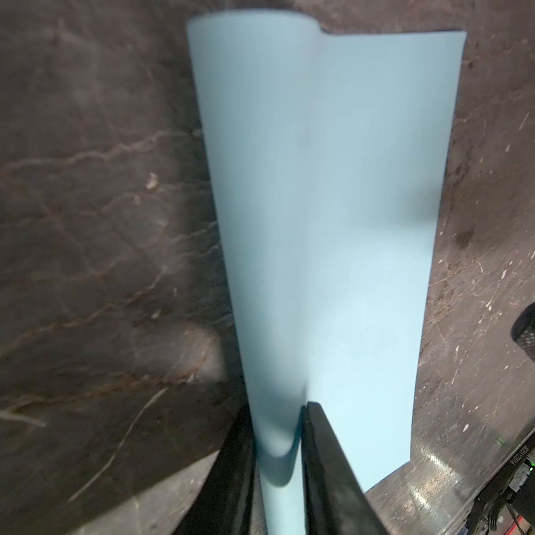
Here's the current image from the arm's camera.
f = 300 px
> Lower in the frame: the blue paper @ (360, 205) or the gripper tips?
In the frame, the gripper tips appear lower than the blue paper @ (360, 205).
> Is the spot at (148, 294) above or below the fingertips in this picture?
In the picture, the spot at (148, 294) is above the fingertips.
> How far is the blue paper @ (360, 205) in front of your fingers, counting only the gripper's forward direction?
Approximately 2.5cm.
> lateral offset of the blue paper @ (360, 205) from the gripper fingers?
Looks like 2.6cm right.
